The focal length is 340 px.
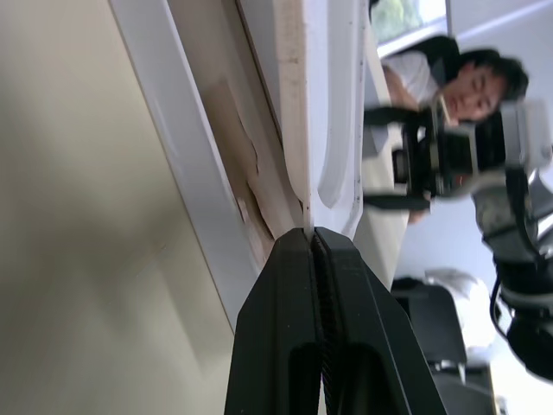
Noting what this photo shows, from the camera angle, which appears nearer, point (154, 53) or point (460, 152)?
point (154, 53)

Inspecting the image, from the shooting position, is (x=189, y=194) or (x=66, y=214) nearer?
(x=66, y=214)

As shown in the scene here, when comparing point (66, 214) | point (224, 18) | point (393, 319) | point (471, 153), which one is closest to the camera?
point (393, 319)

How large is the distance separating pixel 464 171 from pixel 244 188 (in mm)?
190

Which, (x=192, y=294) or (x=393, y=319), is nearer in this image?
(x=393, y=319)

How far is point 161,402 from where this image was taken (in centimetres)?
10.0

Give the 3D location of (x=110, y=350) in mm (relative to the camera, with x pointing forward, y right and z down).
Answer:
(90, -45, 38)

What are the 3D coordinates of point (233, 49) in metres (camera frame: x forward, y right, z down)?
(0.181, -0.023, -0.085)

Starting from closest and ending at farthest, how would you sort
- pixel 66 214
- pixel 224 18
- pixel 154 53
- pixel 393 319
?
pixel 393 319, pixel 66 214, pixel 154 53, pixel 224 18

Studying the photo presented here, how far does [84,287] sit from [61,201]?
0.023 m

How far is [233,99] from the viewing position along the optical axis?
0.167 m

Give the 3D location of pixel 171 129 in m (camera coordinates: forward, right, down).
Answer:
(0.121, -0.038, -0.028)

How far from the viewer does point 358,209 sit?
173 mm

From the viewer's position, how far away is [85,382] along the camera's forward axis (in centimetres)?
8.3

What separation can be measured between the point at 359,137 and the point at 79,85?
0.119 metres

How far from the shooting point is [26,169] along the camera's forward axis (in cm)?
8.1

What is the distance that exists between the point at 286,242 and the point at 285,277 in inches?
0.67

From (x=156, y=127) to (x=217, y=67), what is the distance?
0.186 feet

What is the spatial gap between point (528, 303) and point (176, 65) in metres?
0.409

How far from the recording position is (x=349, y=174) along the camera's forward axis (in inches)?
6.29

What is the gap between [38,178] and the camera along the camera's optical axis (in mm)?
83

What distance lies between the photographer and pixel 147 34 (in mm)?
117

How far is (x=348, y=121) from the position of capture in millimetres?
156
